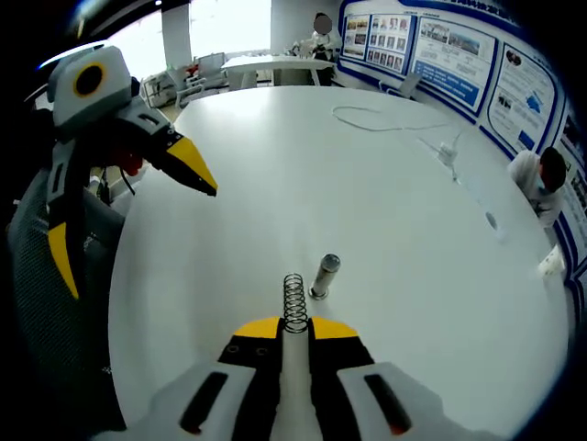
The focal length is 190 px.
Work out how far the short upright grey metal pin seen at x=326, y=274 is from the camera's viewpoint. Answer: The depth is 11.4cm.
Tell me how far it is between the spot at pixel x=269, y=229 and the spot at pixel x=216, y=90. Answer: Best guess: 248.5cm.
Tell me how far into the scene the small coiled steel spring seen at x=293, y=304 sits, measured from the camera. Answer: Its depth is about 15.1cm.
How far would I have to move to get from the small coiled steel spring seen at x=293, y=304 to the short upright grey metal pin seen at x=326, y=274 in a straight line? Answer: About 5.5cm, straight-line.
